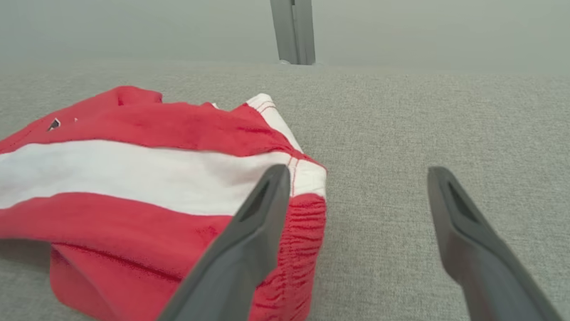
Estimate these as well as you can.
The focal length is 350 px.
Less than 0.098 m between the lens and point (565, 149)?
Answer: No.
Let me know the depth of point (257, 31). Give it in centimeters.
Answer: 68.6
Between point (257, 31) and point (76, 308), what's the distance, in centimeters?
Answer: 59.7
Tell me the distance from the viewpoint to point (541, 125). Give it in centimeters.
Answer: 25.7
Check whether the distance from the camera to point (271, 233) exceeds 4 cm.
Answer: Yes.
